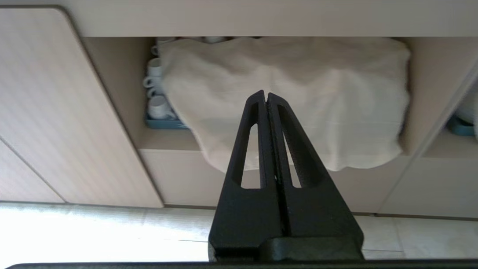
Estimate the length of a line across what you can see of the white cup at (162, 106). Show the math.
Actual size ≈ 7.4 cm
Opposite edges: (162, 96), (162, 119)
Size in pixels = 119 − 96 = 23 px
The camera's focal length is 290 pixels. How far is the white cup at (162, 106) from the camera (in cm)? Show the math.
Depth = focal length × actual size / size in pixels = 290 × 7.4 / 23 = 93.3 cm
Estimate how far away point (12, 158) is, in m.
0.94
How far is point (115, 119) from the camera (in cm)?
76.0
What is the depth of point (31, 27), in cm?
57.4
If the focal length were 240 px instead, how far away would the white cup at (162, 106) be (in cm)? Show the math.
Depth = focal length × actual size / size in pixels = 240 × 7.4 / 23 = 77.2 cm
